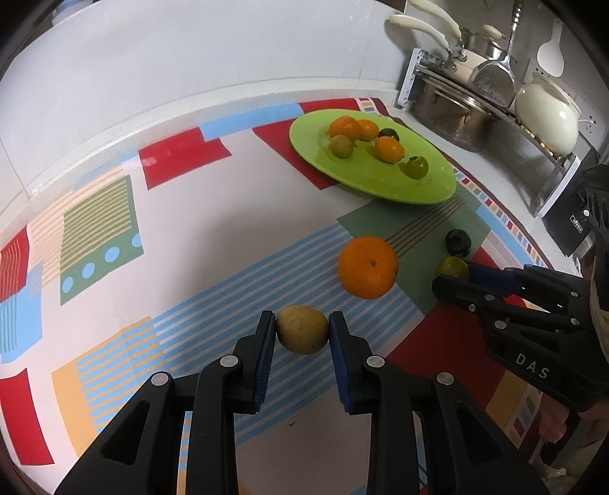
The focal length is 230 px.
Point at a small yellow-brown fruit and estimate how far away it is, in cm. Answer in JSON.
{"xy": [302, 329], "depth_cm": 10.6}
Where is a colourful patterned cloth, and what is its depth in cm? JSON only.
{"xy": [171, 236], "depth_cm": 17.2}
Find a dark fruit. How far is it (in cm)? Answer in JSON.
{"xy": [458, 241], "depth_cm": 17.7}
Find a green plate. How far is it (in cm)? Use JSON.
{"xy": [381, 182], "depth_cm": 22.6}
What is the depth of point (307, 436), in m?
0.105
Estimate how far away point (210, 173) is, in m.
0.220
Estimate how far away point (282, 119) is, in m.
0.291
